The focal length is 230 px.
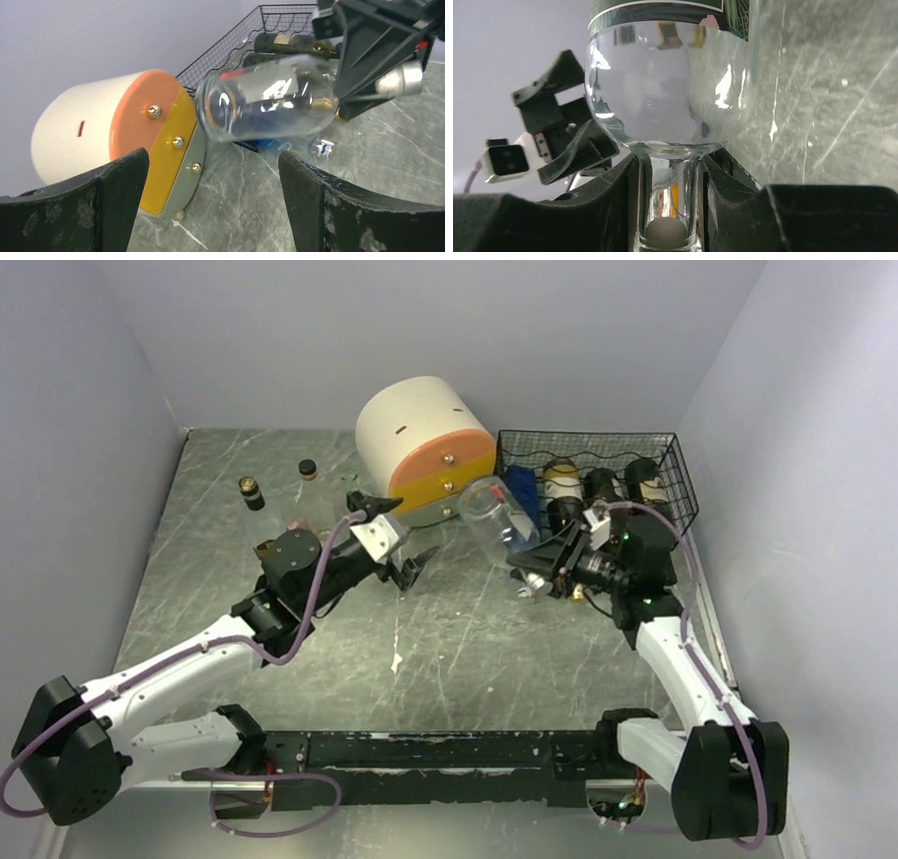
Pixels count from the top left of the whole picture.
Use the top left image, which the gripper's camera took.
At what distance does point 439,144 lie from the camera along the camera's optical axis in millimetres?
385

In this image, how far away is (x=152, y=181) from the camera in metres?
0.33

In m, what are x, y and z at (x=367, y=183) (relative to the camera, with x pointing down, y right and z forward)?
(0.094, 0.245, 0.377)

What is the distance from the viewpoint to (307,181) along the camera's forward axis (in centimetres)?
9.9

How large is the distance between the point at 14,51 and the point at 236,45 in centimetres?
51.0

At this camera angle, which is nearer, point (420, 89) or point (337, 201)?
point (337, 201)

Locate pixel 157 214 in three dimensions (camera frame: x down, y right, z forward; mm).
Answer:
(133, -97, 342)

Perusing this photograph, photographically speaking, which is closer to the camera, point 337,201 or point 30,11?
point 337,201

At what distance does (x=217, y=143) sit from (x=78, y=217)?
0.46 metres

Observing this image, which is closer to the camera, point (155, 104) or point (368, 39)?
point (368, 39)

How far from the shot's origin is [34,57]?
1.422 ft

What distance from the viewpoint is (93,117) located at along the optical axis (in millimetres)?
299

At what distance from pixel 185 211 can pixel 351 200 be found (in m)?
0.42

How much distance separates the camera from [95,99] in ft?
1.05

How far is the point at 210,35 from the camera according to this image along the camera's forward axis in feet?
2.41

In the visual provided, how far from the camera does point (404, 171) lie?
37.3 centimetres
